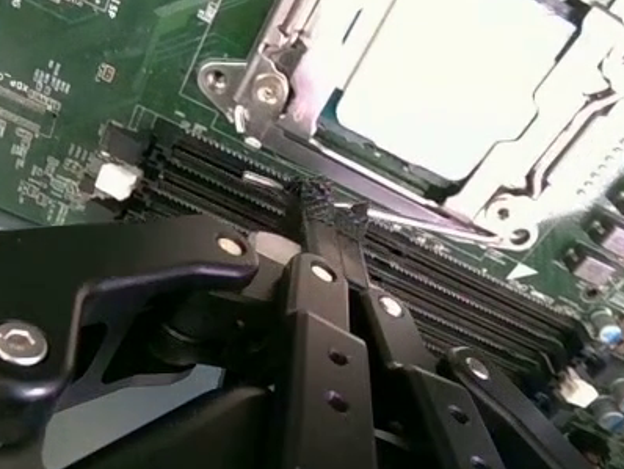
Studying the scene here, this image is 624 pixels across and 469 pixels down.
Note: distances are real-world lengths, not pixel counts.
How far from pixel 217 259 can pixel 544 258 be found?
114 millimetres

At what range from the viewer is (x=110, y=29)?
150 millimetres

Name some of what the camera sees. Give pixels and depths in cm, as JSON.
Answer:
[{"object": "cpu cover", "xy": [309, 18], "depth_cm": 14.4}]

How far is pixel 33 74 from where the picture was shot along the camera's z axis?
15.5cm

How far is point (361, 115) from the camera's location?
154 millimetres

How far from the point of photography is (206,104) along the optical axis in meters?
0.160

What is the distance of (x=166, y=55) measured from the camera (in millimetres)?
153

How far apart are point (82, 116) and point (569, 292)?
0.148 meters

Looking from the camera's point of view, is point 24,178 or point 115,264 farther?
point 24,178

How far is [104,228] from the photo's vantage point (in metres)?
0.098

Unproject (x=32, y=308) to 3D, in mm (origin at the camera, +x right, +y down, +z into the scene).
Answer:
(-35, 9, 75)

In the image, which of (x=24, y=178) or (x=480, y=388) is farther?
(x=24, y=178)

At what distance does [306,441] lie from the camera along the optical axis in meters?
0.071

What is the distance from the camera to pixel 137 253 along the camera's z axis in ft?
0.317

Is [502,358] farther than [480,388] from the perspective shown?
Yes

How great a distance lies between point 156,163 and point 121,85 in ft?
0.070

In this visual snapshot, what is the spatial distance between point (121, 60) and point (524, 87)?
0.319 ft

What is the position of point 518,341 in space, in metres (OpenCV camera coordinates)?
(0.064, 0.033, 0.196)
